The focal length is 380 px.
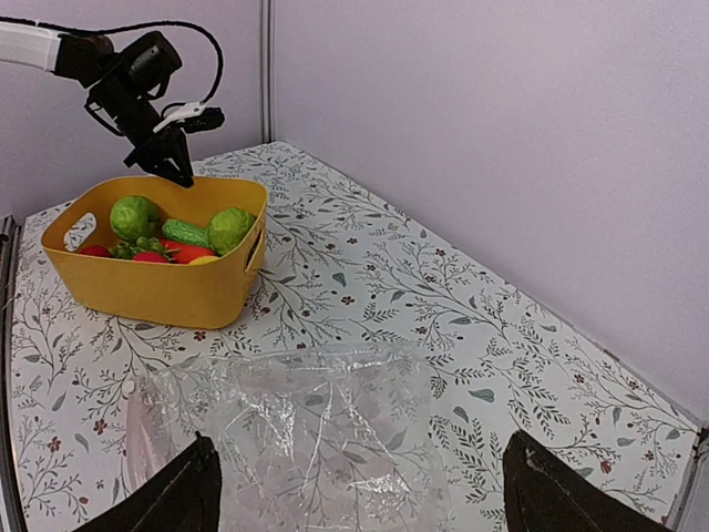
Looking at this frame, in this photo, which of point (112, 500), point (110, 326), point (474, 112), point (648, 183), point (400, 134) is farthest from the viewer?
point (400, 134)

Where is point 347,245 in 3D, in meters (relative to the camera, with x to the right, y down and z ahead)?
(-0.014, -0.029, 0.611)

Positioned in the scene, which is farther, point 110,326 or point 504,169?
point 504,169

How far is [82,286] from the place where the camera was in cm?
40.1

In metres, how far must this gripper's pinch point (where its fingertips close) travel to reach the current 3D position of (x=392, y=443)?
0.285

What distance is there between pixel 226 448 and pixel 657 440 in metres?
0.503

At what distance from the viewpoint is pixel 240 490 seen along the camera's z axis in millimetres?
293

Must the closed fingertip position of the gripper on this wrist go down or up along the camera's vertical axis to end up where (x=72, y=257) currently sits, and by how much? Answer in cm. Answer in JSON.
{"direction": "up", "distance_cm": 5.9}

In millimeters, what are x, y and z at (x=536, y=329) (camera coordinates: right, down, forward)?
(252, 92, 480)

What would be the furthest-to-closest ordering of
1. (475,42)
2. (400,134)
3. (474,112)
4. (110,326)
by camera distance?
(400,134) > (474,112) > (475,42) > (110,326)

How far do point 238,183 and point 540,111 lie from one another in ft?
1.432

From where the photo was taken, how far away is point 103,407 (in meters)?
0.336

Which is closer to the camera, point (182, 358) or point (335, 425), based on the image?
point (335, 425)

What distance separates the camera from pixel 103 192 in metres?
0.498

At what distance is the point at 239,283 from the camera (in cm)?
42.7

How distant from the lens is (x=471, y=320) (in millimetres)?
491

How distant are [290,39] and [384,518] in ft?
3.097

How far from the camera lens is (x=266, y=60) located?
2.897 feet

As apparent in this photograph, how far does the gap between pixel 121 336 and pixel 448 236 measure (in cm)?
54.1

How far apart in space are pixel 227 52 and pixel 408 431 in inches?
36.30

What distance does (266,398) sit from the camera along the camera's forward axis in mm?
377

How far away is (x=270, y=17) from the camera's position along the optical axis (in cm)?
81.4

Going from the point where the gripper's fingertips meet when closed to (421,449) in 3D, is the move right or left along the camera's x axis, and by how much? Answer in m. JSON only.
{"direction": "right", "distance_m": 0.064}

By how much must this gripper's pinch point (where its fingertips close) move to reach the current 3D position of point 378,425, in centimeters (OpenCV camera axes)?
(2.2, 11.3, 27.0)

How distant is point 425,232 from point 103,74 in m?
0.568

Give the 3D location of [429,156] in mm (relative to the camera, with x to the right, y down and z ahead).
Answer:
(126, -183, 621)

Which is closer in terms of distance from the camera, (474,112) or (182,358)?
(182,358)
